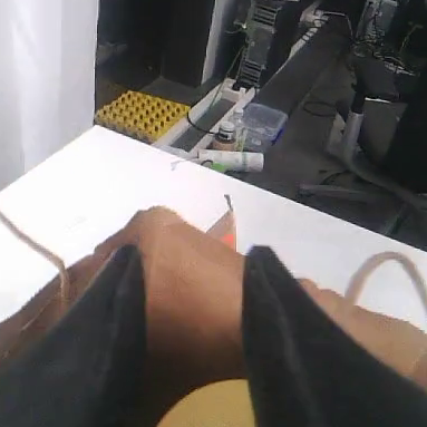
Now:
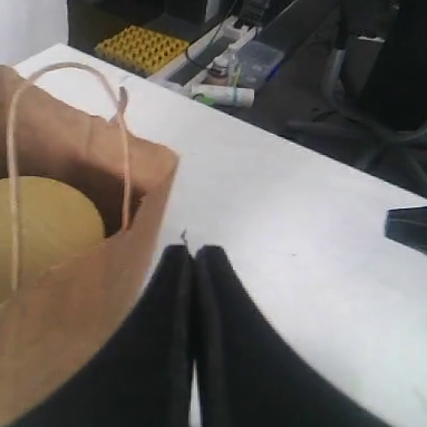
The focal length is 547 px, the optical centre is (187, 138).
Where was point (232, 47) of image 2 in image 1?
[236, 110]
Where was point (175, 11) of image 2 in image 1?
[171, 75]
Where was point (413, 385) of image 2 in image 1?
out of view
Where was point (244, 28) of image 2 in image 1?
[242, 90]
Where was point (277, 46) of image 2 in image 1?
[277, 107]
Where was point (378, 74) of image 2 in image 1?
[402, 138]
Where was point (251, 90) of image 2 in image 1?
[260, 154]
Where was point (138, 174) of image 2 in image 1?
hidden
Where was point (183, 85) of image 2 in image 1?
[188, 151]
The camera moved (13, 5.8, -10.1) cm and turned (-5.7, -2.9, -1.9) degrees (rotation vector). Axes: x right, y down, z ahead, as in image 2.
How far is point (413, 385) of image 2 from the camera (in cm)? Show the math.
Same point in image 1: out of view, so can't triangulate
Depth ≈ 54.2 cm
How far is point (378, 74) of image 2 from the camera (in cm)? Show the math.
Same point in image 1: (402, 138)
Lens distortion: small
With the camera's turn undone = (402, 138) rotated by (5.7, 2.9, 1.9) degrees = (436, 91)
Shift in x = 436 - 378 = 58 px
Pixels from centre = 436 - 187 = 249 px
Depth = (focal length · move right - pixels from centre · move ahead) / shift = (547 · 13 - 249 · (-10.1)) / 58 = (7111 - (-2514.9)) / 58 = 9625.9 / 58 = 166.0 cm
